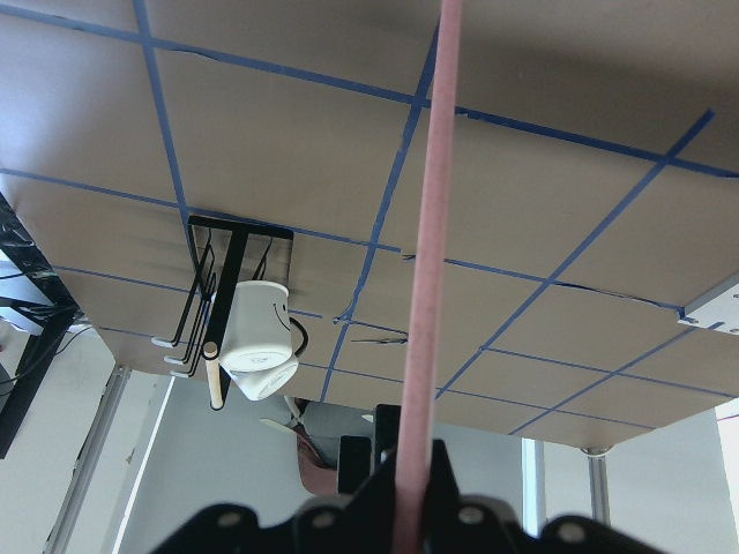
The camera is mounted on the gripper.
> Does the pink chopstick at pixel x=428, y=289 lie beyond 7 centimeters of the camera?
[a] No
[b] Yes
b
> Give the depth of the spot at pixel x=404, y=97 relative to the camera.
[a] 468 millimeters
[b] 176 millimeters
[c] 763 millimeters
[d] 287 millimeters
a
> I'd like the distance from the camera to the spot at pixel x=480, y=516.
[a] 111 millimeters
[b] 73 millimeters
a
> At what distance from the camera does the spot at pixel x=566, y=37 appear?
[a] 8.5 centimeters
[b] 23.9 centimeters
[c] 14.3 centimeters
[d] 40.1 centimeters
d
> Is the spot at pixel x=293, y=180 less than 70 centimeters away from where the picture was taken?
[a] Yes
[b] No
a
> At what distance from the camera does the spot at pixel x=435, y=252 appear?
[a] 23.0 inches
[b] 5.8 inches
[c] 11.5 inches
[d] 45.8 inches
b
